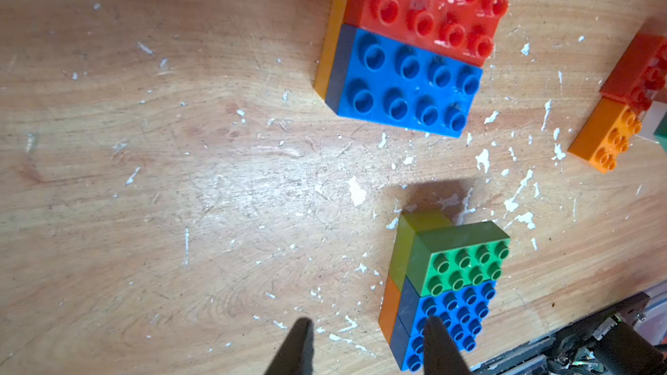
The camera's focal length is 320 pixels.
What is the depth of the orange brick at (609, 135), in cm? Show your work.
Real size ≈ 3.7 cm
Edges: (587, 121), (628, 148)
Size in pixels = √((628 - 587)² + (148 - 121)²) = 49 px
Depth = focal length × real size / size in pixels = 320 × 3.7 / 49 = 24.2 cm
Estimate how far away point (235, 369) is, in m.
0.208
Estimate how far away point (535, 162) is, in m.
0.251
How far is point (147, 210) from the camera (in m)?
0.148
